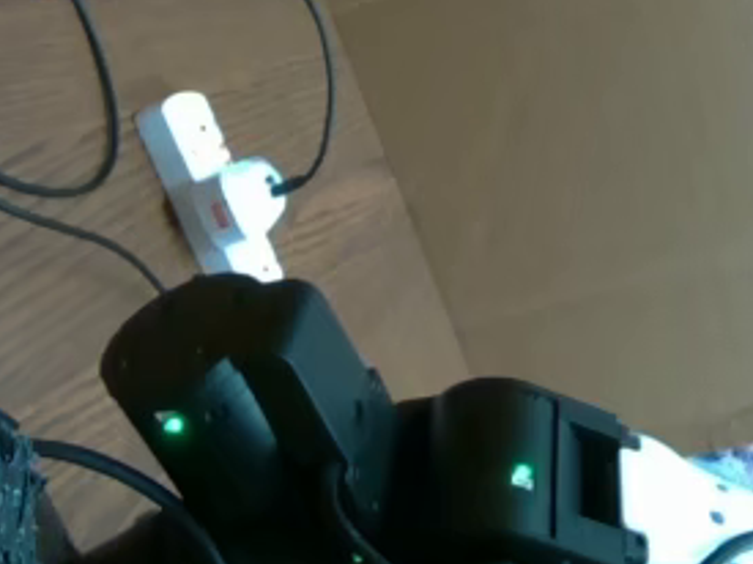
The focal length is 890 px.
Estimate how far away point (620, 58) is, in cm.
90.3
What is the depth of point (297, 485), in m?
0.279
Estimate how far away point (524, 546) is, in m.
0.268
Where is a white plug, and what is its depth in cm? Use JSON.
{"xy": [228, 206], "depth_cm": 56.4}
